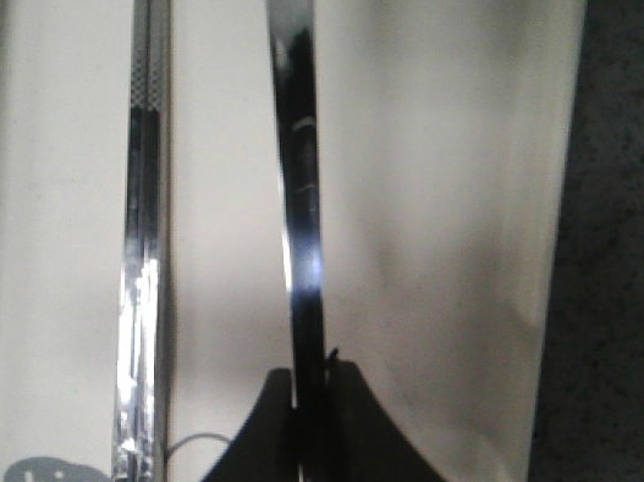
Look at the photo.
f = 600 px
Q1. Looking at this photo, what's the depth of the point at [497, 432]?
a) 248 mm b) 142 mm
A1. b)

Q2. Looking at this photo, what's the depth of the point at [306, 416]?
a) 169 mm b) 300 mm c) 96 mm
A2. c)

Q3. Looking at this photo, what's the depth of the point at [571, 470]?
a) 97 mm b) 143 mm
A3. b)

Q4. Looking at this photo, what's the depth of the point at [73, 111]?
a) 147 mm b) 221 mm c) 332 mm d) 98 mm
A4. a)

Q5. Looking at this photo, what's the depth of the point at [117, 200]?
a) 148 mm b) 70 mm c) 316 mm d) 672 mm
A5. a)

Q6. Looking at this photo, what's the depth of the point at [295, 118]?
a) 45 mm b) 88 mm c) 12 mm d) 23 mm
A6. b)

